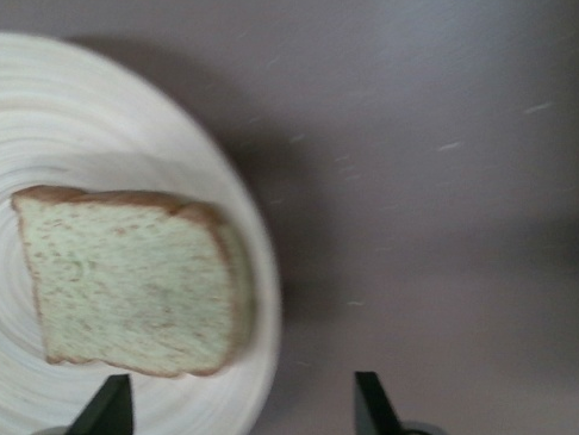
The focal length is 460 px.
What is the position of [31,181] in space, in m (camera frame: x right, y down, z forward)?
(-0.162, -0.022, 0.282)

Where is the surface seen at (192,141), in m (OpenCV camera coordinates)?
(-0.050, -0.039, 0.237)

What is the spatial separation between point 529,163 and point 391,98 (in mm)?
83

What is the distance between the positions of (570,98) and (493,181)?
55 millimetres

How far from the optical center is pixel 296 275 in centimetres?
28.9

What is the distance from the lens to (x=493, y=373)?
0.945 ft

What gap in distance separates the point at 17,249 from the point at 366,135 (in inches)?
9.38

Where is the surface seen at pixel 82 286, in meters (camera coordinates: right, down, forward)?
(-0.126, 0.042, 0.275)

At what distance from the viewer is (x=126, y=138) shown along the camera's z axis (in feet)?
0.828

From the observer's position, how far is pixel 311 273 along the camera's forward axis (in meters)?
0.287

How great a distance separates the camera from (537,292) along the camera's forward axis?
0.889ft

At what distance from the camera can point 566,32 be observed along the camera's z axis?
0.769ft

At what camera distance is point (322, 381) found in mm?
307

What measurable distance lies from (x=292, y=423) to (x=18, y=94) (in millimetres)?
271

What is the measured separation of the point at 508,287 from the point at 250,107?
183mm

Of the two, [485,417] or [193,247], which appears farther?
[485,417]

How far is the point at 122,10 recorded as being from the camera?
26.1 centimetres

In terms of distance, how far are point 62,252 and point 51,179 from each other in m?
0.047

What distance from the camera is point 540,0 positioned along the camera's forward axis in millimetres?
232

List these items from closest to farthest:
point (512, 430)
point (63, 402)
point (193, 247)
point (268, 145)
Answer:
point (193, 247)
point (268, 145)
point (512, 430)
point (63, 402)

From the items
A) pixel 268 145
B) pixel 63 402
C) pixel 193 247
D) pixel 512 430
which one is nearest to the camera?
pixel 193 247
